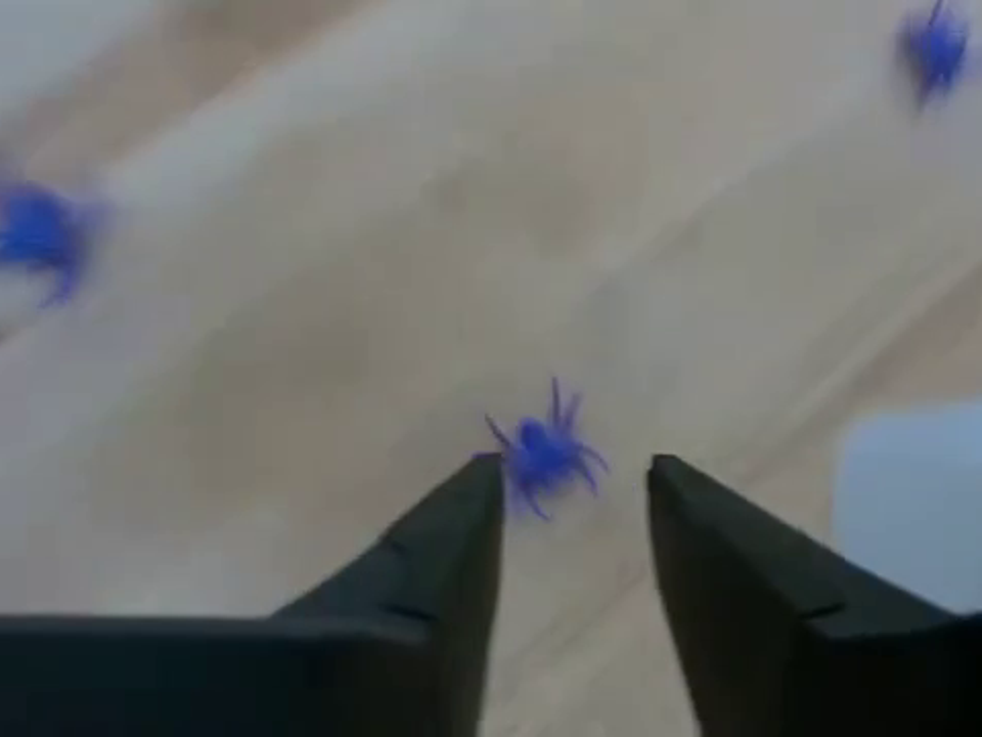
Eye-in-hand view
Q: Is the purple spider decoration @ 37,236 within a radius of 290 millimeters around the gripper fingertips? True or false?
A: True.
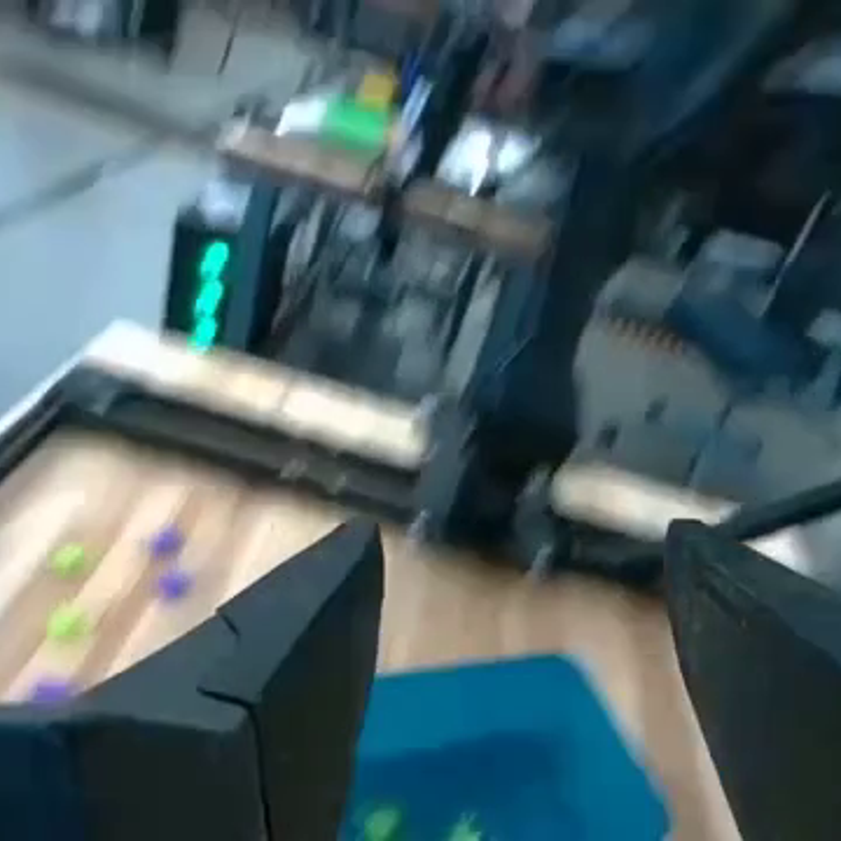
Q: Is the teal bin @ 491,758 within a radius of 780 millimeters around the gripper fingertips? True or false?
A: True.
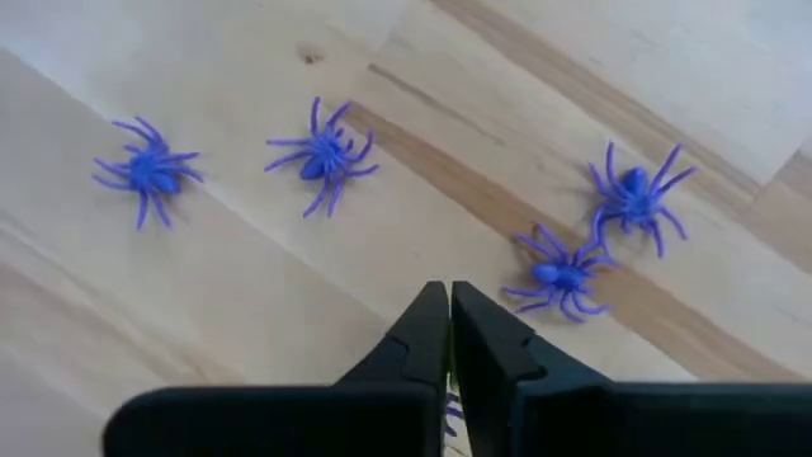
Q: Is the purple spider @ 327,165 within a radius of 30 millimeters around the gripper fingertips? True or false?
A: False.
